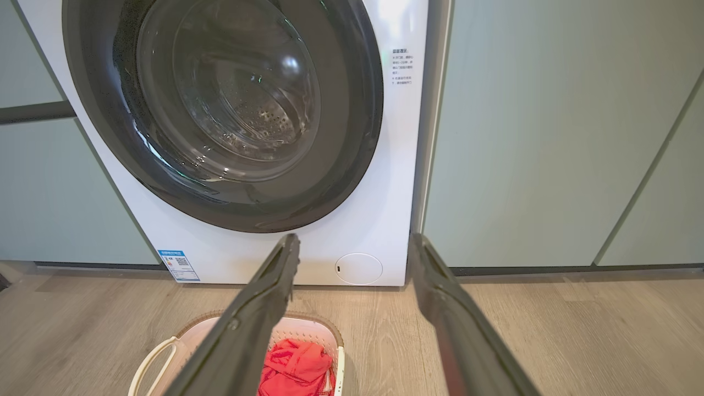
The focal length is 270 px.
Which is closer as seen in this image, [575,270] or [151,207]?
[151,207]

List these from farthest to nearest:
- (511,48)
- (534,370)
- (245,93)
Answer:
1. (534,370)
2. (245,93)
3. (511,48)

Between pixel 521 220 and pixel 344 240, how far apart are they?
0.38m

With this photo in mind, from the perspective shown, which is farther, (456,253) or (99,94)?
(456,253)

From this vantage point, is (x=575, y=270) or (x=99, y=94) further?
(x=575, y=270)

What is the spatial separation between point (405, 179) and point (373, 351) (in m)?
0.37

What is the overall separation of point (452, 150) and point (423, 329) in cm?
40.0

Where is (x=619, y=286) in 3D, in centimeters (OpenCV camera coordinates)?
(68.5, 23.3, 66.0)

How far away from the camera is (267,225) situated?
0.53m

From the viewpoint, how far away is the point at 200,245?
62.9 centimetres

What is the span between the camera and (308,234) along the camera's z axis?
1.926 ft

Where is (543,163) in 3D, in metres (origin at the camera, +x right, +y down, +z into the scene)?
(0.358, -0.061, 0.496)

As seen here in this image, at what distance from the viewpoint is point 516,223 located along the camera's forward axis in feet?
1.87

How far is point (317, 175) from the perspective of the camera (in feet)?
1.57

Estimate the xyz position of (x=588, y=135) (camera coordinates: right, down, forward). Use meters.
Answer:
(0.424, -0.107, 0.469)

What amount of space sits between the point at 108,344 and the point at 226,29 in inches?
29.08

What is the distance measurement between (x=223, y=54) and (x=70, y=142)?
37.3 cm

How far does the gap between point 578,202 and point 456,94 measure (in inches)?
14.19

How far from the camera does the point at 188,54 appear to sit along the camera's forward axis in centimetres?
42.5

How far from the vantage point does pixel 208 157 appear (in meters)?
0.52

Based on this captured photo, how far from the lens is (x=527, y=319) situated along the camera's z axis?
0.61 metres

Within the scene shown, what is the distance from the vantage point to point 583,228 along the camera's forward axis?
1.886 ft

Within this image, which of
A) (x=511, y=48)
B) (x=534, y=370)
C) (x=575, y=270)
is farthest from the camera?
(x=575, y=270)
